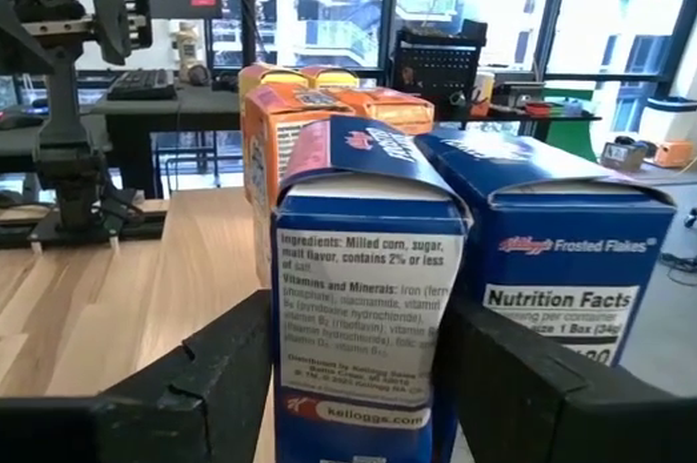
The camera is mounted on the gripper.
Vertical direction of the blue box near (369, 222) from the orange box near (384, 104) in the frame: down
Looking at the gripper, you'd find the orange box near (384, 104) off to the right in this shot.
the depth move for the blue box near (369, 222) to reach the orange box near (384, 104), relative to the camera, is farther
